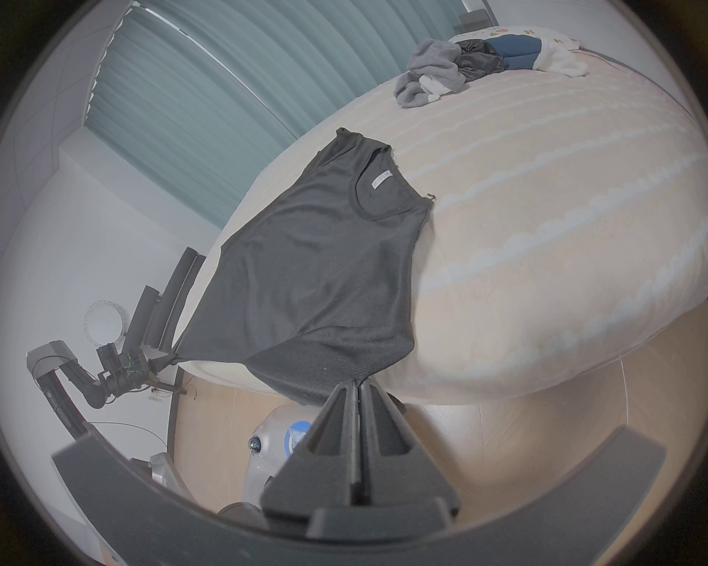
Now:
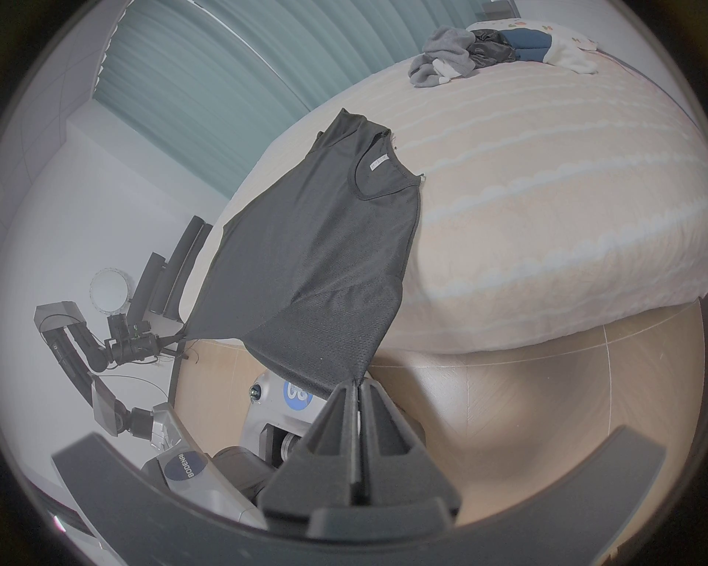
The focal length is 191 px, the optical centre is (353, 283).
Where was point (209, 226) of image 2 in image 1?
[203, 257]
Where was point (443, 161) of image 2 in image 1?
[450, 198]
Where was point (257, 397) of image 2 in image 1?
[257, 450]
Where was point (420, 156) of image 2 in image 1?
[421, 192]
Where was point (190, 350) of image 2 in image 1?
[188, 386]
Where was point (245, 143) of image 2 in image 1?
[235, 174]
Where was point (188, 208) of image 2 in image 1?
[181, 240]
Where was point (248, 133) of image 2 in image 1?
[238, 163]
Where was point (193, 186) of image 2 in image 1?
[186, 217]
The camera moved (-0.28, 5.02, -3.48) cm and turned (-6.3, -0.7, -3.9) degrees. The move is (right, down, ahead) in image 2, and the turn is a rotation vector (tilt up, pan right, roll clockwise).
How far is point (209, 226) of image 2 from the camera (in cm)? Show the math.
Match in image 1: (203, 257)
Lens distortion: too large to triangulate
Depth by eye ≈ 196.0 cm
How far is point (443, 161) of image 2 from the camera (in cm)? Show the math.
Match in image 1: (450, 198)
Lens distortion: too large to triangulate
Depth by eye ≈ 19.2 cm
